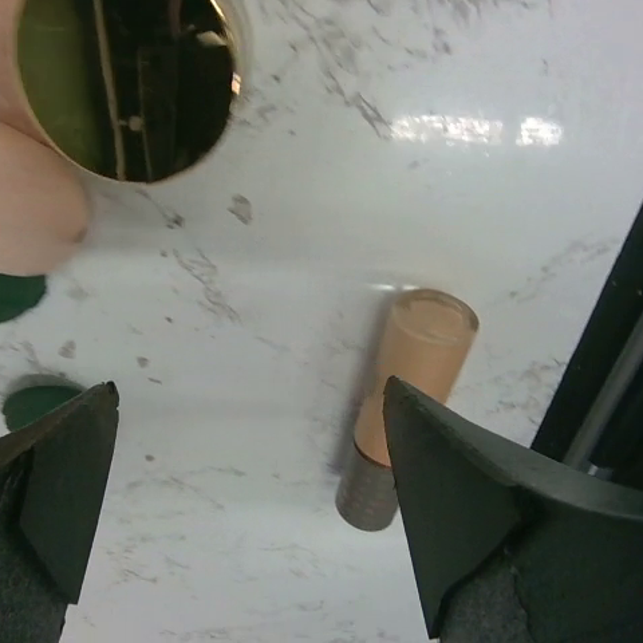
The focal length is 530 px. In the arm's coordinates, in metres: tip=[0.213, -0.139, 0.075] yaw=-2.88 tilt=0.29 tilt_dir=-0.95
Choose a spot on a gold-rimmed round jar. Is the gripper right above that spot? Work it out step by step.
Gold-rimmed round jar: at (127, 81)
Spot straight below the gripper: (269, 271)
Gap right in the picture ~ -0.031 m
Gap up in the picture ~ 0.077 m
Picture right, in the arm's axes = (cos(yaw), sin(yaw)) = (cos(-2.88), sin(-2.88)) = (-0.966, -0.259)
Picture up, in the arm's axes = (-sin(yaw), cos(yaw)) = (0.259, -0.966)
Move = gap right * picture right + gap up * picture up = -0.031 * (-0.966, -0.259) + 0.077 * (0.259, -0.966) = (0.050, -0.066) m
Goal = tip + move = (0.213, -0.139) + (0.050, -0.066) = (0.263, -0.205) m
Length of the move = sqrt(0.050**2 + (-0.066)**2) = 0.083 m
Lined up (within 0.02 m)? 0.083 >= 0.02, so no
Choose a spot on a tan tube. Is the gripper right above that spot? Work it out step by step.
Tan tube: at (417, 369)
Spot straight below the gripper: (269, 271)
Gap right in the picture ~ 0.057 m
Gap up in the picture ~ -0.024 m
Picture right, in the arm's axes = (cos(yaw), sin(yaw)) = (cos(-2.88), sin(-2.88)) = (-0.966, -0.259)
Picture up, in the arm's axes = (-sin(yaw), cos(yaw)) = (0.259, -0.966)
Move = gap right * picture right + gap up * picture up = 0.057 * (-0.966, -0.259) + (-0.024) * (0.259, -0.966) = (-0.061, 0.008) m
Goal = tip + move = (0.213, -0.139) + (-0.061, 0.008) = (0.152, -0.131) m
Length of the move = sqrt((-0.061)**2 + 0.008**2) = 0.062 m
Lined up (within 0.02 m)? 0.062 >= 0.02, so no
